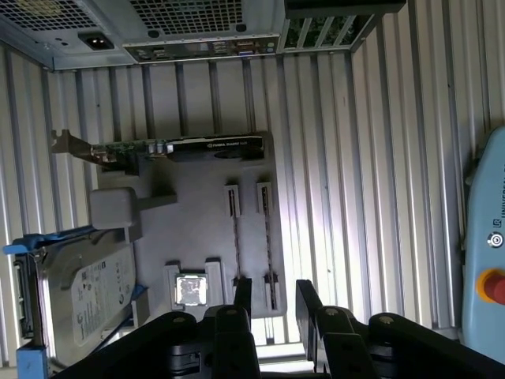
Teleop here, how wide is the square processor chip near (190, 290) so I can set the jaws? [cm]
about 3.5 centimeters

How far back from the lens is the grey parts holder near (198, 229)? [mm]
about 359 millimeters

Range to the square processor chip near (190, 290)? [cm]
about 35.1 centimeters

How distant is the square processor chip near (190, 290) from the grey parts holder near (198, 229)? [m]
about 0.069 meters

